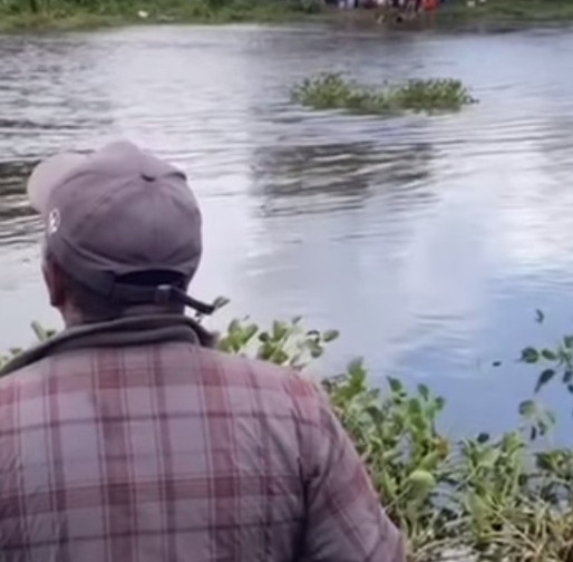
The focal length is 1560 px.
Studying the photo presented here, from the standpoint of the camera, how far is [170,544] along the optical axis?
6.18ft

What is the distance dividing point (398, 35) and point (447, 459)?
28332mm

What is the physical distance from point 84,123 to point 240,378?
15221 millimetres

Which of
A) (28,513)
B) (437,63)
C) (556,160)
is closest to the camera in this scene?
(28,513)

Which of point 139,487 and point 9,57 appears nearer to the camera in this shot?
point 139,487

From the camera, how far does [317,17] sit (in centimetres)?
4067

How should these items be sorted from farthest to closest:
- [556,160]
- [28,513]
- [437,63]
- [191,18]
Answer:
[191,18] > [437,63] > [556,160] > [28,513]

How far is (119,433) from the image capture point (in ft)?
6.15

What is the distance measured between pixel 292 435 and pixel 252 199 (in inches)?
401

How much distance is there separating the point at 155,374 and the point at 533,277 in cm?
749

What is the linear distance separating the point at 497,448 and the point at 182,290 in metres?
3.89

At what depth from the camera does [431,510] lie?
17.6ft

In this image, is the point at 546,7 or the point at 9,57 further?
the point at 546,7

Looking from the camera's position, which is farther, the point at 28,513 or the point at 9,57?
the point at 9,57

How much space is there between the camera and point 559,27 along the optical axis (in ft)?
122

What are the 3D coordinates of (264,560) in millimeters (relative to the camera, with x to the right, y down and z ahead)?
(-27, 342, 1912)

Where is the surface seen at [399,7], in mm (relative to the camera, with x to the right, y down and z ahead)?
(3122, -7551, 42780)

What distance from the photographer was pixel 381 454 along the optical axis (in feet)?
18.0

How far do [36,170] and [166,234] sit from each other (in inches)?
9.2

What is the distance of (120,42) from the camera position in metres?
29.9

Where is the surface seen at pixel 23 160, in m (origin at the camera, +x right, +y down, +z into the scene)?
(-2.40, -1.11, 14.22)

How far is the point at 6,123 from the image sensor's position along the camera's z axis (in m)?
17.0

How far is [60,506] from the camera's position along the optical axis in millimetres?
1862
